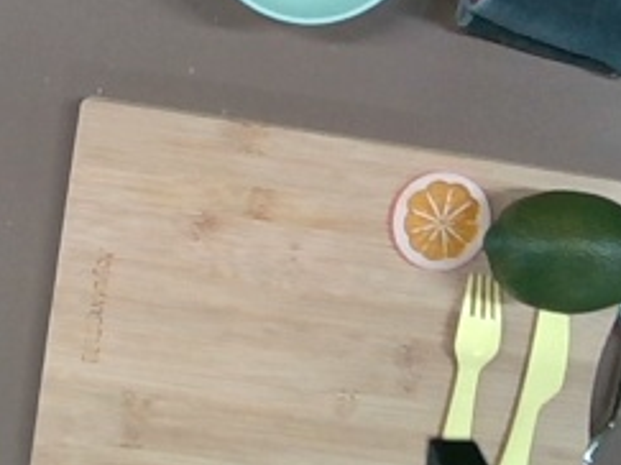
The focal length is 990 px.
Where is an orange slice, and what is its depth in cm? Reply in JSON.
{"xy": [443, 213], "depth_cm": 56.7}
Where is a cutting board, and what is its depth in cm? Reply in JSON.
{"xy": [249, 353], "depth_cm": 58.3}
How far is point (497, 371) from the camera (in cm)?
58.2
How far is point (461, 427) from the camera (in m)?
0.584
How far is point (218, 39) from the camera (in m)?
0.575
